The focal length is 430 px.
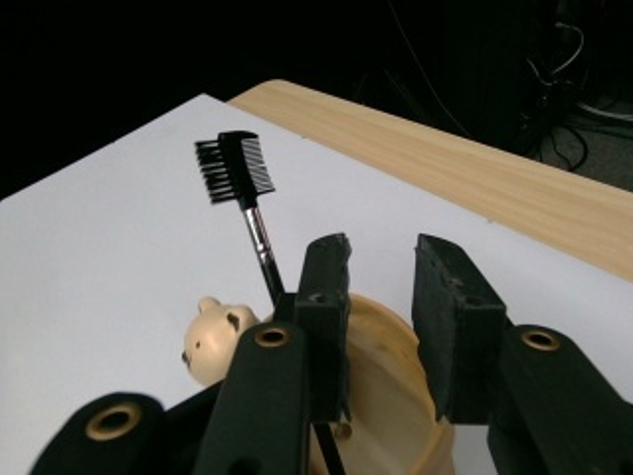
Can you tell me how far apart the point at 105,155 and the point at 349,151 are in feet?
0.877

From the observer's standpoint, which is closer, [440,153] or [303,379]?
[303,379]

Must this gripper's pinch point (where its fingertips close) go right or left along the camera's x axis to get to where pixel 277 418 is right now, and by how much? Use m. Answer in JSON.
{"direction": "left", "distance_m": 0.019}

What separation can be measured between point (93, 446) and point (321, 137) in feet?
1.319

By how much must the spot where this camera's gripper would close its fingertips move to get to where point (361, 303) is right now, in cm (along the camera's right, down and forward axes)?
(0.2, 1.8, 4.7)

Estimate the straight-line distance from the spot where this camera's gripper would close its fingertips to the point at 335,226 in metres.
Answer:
0.191

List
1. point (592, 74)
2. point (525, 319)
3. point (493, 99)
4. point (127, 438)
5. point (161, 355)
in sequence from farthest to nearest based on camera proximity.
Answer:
point (592, 74) → point (493, 99) → point (161, 355) → point (525, 319) → point (127, 438)

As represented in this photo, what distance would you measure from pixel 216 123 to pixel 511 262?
1.106ft

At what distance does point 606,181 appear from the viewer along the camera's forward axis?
3.811ft

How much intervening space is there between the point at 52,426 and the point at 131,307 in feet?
0.261

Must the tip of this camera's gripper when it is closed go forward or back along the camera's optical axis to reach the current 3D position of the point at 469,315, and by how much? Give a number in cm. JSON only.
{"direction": "back", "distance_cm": 4.0}

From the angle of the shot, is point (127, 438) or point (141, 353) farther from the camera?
point (141, 353)

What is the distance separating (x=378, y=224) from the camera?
11.62 inches

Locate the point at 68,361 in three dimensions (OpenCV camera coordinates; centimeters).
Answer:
(-15.5, 7.7, 27.4)

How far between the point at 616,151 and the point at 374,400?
4.591 feet

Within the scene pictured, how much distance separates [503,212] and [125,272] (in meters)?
0.281

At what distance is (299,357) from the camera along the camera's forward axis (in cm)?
6.5

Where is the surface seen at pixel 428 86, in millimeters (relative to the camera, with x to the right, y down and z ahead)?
(332, -450, 1260)

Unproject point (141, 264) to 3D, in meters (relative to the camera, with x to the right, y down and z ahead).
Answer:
(-0.129, 0.020, 0.325)

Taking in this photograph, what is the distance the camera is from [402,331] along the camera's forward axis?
14.6 cm

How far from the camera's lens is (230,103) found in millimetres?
542

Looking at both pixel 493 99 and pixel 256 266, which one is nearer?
pixel 256 266

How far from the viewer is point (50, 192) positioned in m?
0.443

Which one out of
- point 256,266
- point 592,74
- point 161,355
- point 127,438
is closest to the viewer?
point 127,438

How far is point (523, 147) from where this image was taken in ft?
4.177

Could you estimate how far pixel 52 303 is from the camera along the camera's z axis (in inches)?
12.53

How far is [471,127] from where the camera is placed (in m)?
1.286
